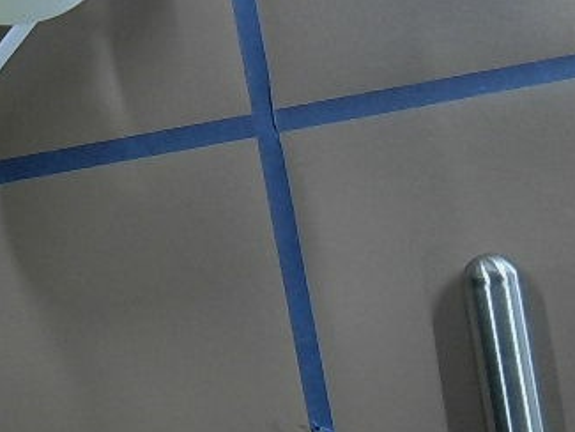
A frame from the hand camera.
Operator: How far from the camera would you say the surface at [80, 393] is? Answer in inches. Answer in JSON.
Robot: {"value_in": 13.3}
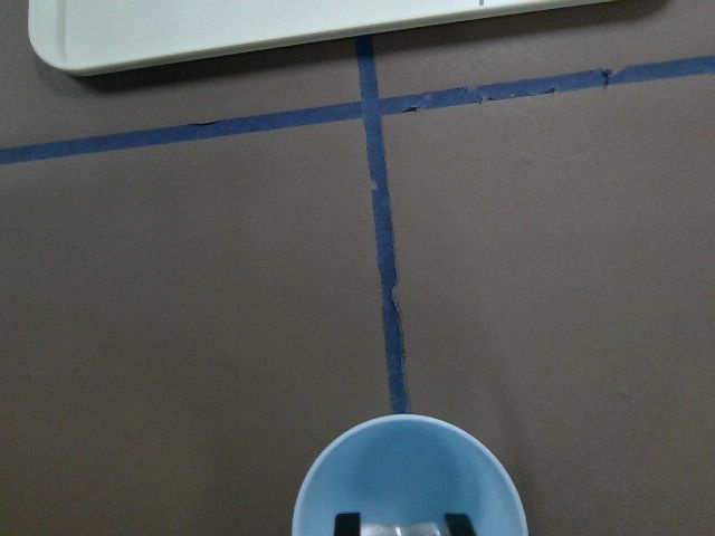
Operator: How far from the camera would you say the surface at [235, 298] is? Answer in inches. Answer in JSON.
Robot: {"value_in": 10.8}
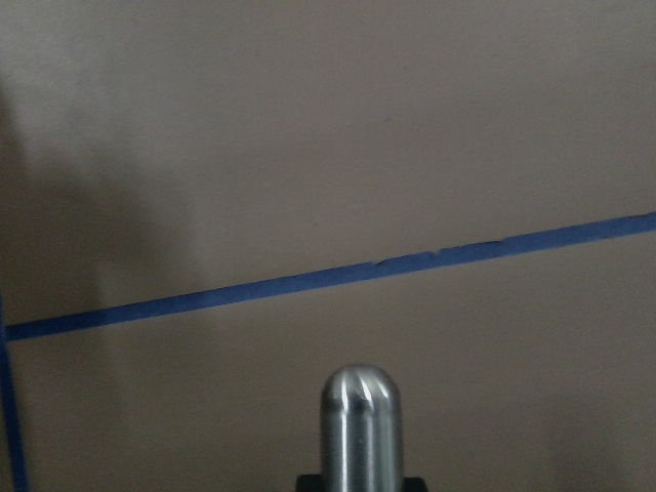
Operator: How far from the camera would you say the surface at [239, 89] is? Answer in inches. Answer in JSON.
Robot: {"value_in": 10.9}
